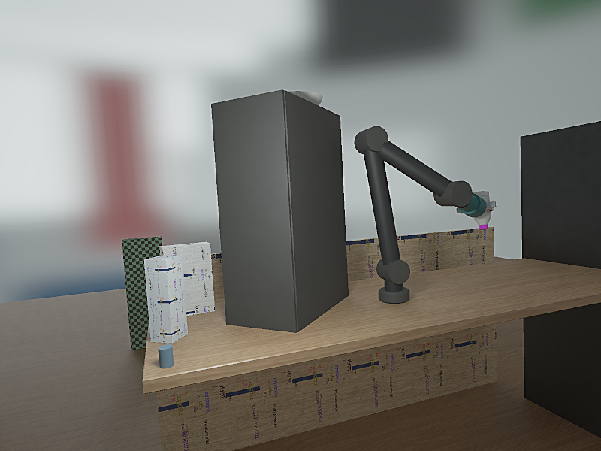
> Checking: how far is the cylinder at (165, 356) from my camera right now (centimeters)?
85
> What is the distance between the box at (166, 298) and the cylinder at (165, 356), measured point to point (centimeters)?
18
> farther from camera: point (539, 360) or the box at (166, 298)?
point (539, 360)
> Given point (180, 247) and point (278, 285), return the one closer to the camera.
point (278, 285)
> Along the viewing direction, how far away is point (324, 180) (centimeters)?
120
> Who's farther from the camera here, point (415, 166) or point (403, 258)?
point (403, 258)
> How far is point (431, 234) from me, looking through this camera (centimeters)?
197
